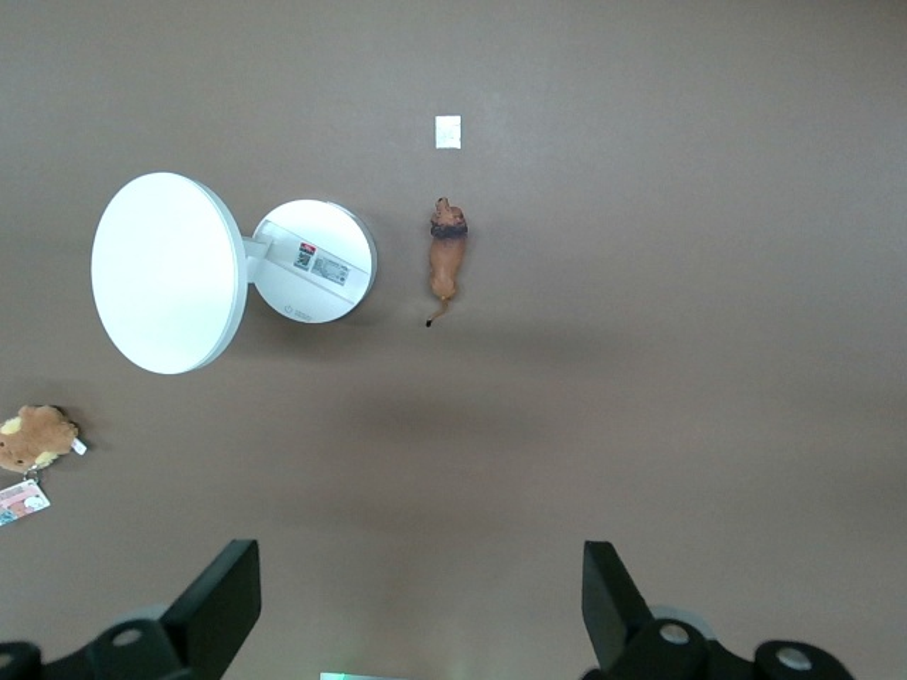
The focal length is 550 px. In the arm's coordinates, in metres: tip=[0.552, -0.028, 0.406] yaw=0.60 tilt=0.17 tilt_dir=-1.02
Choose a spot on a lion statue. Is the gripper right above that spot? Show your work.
Lion statue: at (449, 259)
Going straight down, the gripper lands at: (451, 302)
Gap right in the image ≈ 0.002 m
Gap up in the image ≈ 0.049 m
Image right, in the arm's axes = (cos(yaw), sin(yaw)) = (cos(0.60), sin(0.60)) = (0.825, 0.565)
Image up, in the arm's axes = (-sin(yaw), cos(yaw)) = (-0.565, 0.825)
Move = gap right × image right + gap up × image up = 0.002 × (0.825, 0.565) + 0.049 × (-0.565, 0.825) = (-0.026, 0.042) m
New position = tip + move = (0.552, -0.028) + (-0.026, 0.042) = (0.526, 0.014) m
Length of the move = √((-0.026)² + 0.042²) = 0.049 m
Lined up (within 0.02 m)? 0.049 ≥ 0.02, so no
